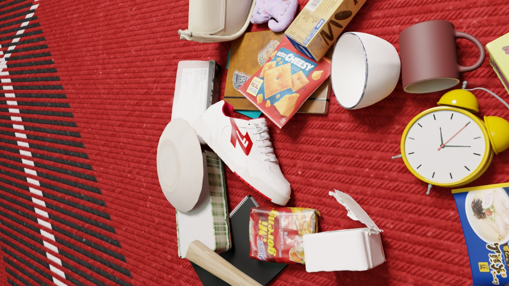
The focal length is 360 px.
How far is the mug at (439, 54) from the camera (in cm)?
51.3
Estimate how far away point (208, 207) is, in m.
0.72
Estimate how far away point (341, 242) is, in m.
0.50
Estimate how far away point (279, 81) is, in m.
0.64
